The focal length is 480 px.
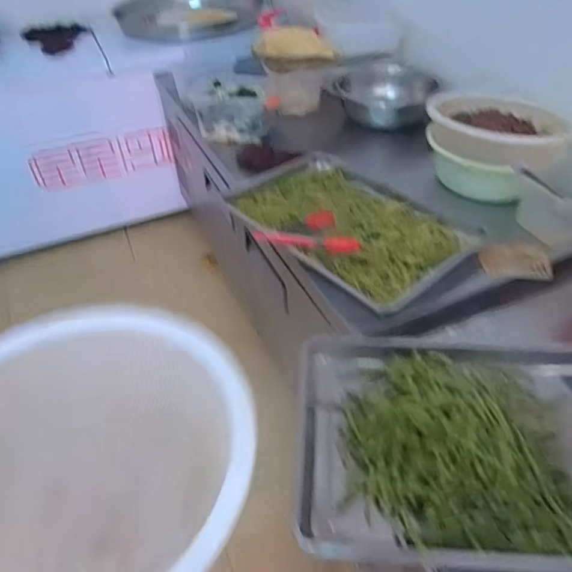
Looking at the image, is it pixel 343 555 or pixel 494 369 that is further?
pixel 494 369

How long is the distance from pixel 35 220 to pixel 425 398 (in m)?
1.557

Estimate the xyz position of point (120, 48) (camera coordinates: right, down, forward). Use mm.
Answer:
(-576, -826, 1654)

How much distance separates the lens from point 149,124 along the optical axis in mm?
1785

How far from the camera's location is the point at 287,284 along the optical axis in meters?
1.190

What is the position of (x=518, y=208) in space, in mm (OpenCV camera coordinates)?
(526, -176, 1077)

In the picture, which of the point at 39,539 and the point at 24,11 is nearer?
the point at 39,539

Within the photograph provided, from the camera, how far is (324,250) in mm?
1014

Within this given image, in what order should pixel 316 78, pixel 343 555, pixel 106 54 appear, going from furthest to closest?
pixel 106 54 > pixel 316 78 > pixel 343 555

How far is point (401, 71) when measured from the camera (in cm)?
145.3

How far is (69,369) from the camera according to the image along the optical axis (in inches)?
23.02

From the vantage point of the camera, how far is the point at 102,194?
1832 millimetres

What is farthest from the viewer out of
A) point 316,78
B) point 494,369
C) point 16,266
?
point 16,266

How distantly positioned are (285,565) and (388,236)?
0.881 meters

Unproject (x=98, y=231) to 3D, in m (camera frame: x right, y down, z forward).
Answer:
(-0.742, -0.217, 1.880)

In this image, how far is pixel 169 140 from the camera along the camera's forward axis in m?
1.837

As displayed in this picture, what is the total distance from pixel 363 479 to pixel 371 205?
654mm

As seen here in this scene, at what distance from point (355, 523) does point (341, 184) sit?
0.794 metres

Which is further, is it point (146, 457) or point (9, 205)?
point (9, 205)

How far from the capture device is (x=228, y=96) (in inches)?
51.99

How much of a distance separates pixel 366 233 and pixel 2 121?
4.126 ft

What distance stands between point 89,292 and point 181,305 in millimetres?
382

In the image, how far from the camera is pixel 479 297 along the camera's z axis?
988mm
